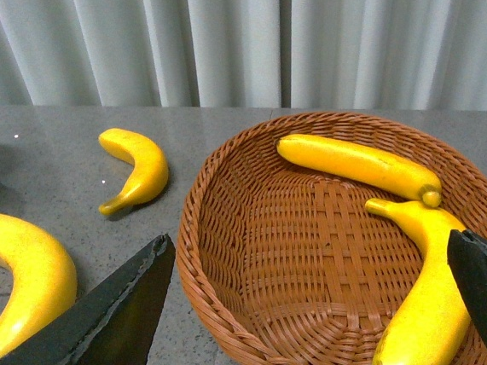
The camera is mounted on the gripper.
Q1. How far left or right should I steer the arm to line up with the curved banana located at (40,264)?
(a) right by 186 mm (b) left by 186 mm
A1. b

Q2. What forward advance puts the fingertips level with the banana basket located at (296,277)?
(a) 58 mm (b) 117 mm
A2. b

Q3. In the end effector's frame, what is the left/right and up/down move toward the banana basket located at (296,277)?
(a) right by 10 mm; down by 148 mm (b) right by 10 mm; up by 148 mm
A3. a

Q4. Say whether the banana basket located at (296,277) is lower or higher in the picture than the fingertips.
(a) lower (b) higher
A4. a

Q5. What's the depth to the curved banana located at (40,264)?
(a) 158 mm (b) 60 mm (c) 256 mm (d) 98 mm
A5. c

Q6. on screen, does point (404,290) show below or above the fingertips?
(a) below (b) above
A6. a

